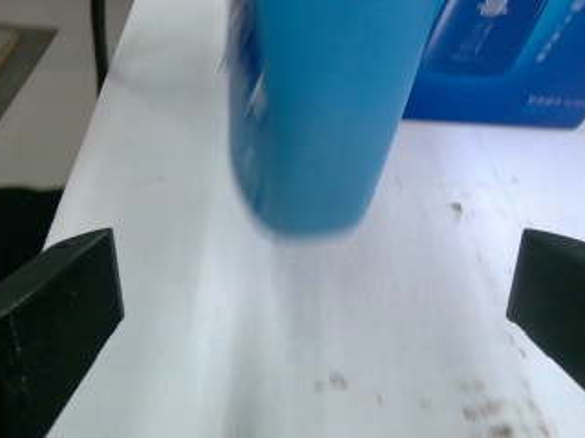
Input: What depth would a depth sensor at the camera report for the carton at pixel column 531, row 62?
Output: about 27.9 cm
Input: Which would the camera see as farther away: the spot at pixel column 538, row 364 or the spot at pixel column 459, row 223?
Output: the spot at pixel column 459, row 223
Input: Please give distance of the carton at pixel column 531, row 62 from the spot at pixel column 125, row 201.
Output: about 28.9 cm
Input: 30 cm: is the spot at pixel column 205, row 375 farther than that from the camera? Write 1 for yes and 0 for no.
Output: 0
